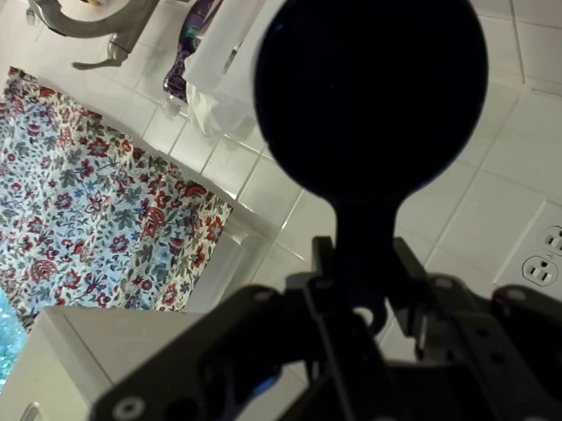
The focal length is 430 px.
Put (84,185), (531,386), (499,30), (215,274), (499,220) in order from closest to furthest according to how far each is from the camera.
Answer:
1. (531,386)
2. (499,30)
3. (499,220)
4. (215,274)
5. (84,185)

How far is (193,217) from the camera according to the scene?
0.722 meters

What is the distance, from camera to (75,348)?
39.7 cm

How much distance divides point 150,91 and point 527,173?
29.81 inches

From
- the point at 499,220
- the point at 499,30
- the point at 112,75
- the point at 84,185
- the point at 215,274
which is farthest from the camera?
the point at 112,75

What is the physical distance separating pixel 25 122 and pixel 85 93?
15.9 cm

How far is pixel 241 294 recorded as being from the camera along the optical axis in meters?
0.120

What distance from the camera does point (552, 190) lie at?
49.5 cm

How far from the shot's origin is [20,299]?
3.248 feet

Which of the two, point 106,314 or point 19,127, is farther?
point 19,127

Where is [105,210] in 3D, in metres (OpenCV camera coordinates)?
(-0.337, -0.001, 0.825)

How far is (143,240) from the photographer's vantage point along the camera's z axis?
0.752 meters

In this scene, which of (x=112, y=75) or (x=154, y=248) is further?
(x=112, y=75)

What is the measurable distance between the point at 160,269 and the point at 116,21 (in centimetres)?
52.1

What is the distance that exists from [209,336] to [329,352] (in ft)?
0.096

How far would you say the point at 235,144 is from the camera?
2.566ft

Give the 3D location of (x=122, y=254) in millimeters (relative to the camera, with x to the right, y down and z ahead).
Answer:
(-292, 81, 790)

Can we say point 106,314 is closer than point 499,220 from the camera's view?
Yes

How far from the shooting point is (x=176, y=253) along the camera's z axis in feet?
2.403

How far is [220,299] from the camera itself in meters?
0.722

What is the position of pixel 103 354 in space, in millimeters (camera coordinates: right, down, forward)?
(-166, 135, 403)

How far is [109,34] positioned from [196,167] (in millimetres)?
334

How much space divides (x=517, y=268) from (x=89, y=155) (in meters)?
0.800
